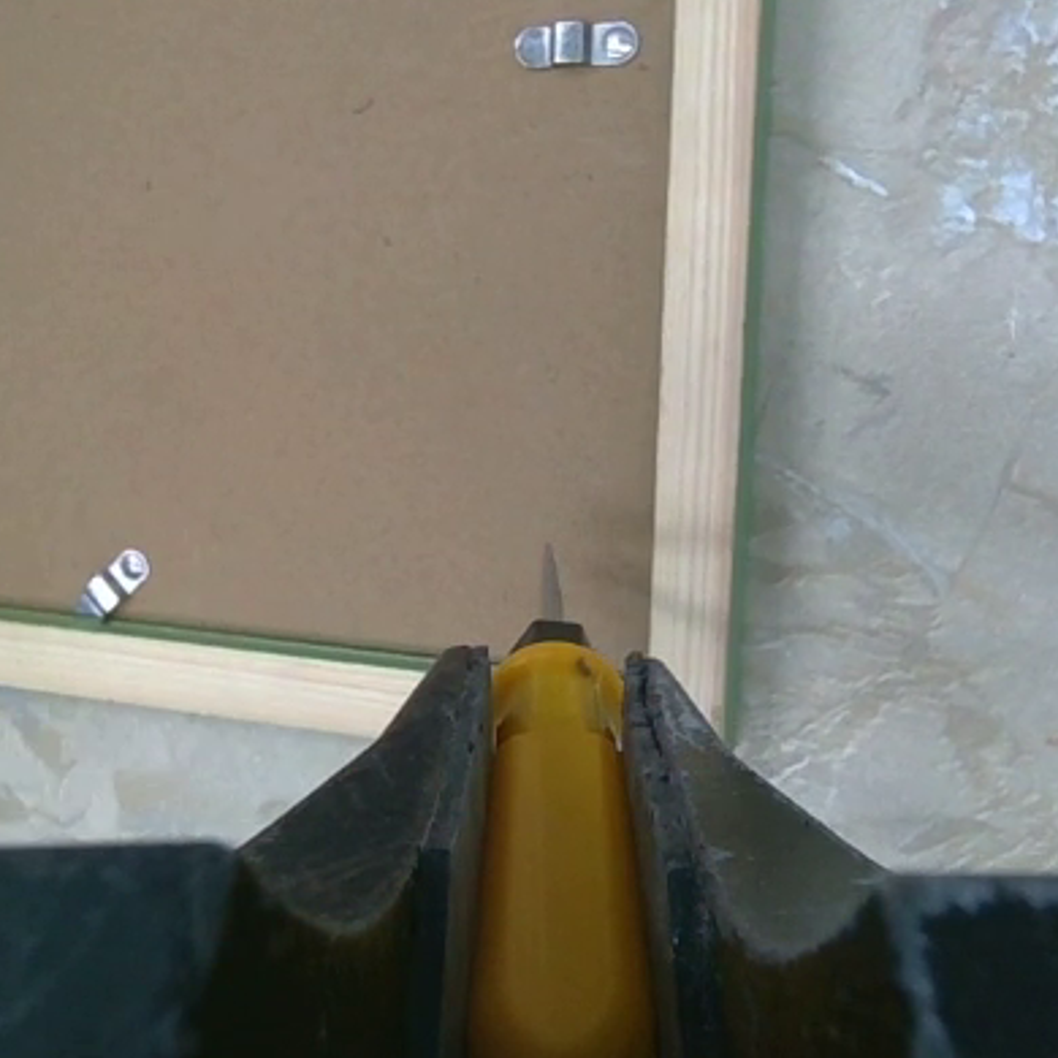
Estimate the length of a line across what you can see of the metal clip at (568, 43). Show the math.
Real size: about 2.3 cm
Edges: (516, 46), (638, 41)
Size in pixels = sqrt((638 - 516)^2 + (46 - 41)^2) = 122 px
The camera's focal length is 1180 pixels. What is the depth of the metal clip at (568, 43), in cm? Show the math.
Distance = focal length * real size / size in pixels = 1180 * 2.3 / 122 = 22.2 cm
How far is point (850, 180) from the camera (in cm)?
21.7
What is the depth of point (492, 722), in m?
0.117
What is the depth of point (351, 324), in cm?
23.6
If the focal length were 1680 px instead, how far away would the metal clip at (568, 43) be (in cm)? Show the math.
Distance = focal length * real size / size in pixels = 1680 * 2.3 / 122 = 31.7 cm
